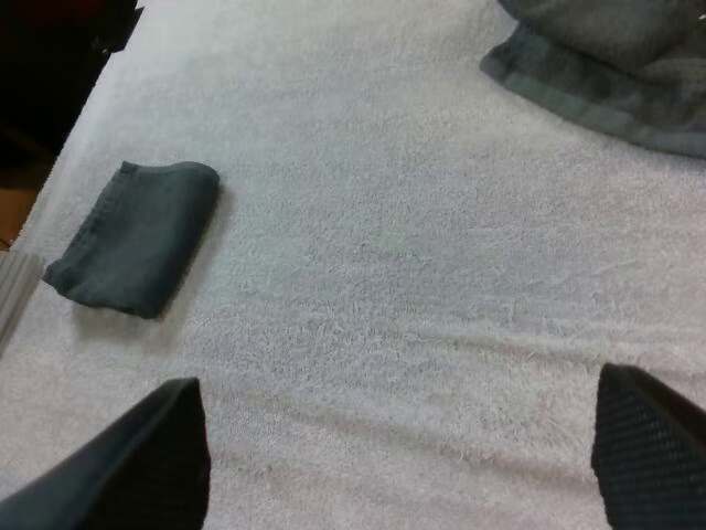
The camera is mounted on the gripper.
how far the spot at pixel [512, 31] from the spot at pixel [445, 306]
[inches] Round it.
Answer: 9
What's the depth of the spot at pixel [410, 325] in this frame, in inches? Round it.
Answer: 18
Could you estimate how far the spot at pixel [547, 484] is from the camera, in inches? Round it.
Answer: 15
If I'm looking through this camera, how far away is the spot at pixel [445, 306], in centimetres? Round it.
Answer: 45
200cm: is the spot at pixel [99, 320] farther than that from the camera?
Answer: no
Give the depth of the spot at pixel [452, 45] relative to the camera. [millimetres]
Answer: 556
